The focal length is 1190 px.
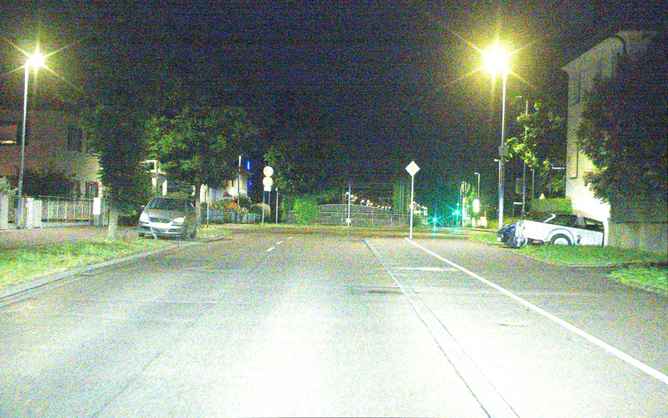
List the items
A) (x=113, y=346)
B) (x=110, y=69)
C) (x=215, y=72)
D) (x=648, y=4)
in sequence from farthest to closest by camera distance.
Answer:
(x=215, y=72) → (x=648, y=4) → (x=110, y=69) → (x=113, y=346)

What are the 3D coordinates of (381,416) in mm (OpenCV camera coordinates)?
(359, 1526, 8681)

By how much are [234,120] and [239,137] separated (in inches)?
83.1

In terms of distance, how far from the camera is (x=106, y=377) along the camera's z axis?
10071mm

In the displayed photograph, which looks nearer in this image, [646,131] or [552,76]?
[646,131]

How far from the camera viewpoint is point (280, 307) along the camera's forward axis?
1636 centimetres

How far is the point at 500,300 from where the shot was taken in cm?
1814

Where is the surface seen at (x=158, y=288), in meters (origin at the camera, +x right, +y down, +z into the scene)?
(-2.73, 1.31, 18.77)

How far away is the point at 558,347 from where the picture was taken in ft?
40.3

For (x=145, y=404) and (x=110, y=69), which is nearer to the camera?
(x=145, y=404)

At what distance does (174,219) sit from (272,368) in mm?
29845

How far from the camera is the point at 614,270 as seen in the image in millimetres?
25824

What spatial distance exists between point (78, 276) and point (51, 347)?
8.66 metres

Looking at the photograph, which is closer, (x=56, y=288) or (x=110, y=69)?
(x=56, y=288)

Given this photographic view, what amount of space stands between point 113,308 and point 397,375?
247 inches

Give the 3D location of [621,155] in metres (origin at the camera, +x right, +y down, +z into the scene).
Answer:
(7.45, -1.25, 30.70)

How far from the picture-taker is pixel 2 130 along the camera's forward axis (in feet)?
207

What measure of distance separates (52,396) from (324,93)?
68.5 m

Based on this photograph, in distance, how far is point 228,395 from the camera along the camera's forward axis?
30.2 feet

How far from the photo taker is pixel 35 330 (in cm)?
1320

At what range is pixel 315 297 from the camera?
18.2 m

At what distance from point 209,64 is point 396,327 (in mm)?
34716

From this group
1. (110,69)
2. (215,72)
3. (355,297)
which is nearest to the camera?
(355,297)
